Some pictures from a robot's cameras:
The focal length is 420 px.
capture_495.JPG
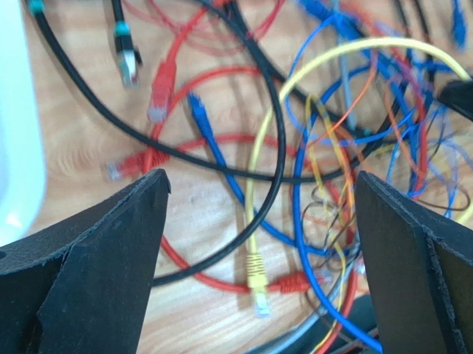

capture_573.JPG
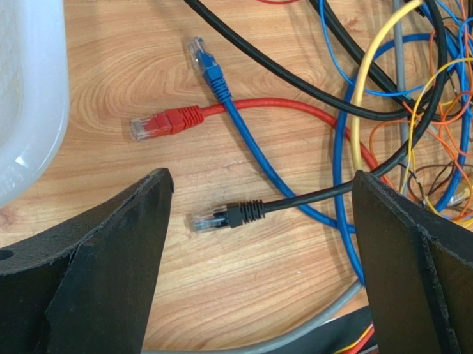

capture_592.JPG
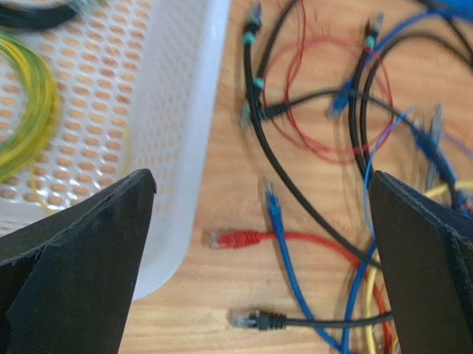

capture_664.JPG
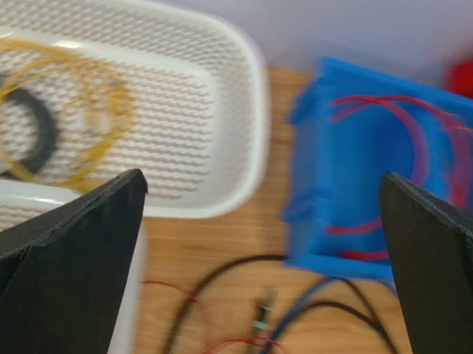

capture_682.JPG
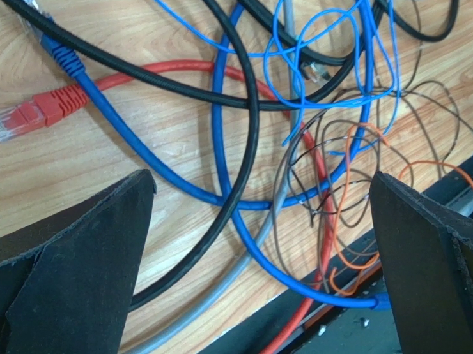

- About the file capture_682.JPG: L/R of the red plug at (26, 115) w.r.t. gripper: Left
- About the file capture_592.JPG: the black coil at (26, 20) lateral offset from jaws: 17.8 centimetres left
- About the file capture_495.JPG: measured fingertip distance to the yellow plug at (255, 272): 18.2 centimetres
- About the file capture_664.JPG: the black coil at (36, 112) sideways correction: 24.6 centimetres left
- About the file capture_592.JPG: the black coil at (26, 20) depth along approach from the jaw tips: 17.9 centimetres
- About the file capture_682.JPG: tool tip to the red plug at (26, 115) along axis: 3.9 centimetres
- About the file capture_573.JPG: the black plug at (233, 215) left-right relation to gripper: Left
